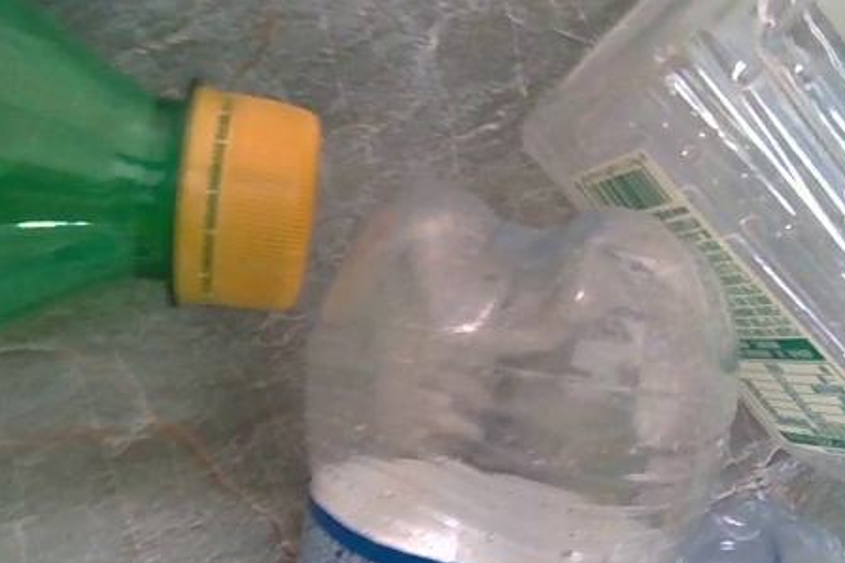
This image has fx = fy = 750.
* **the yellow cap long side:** 2.8 cm.
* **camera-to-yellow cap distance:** 9.6 cm.
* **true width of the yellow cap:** 1.8 cm.
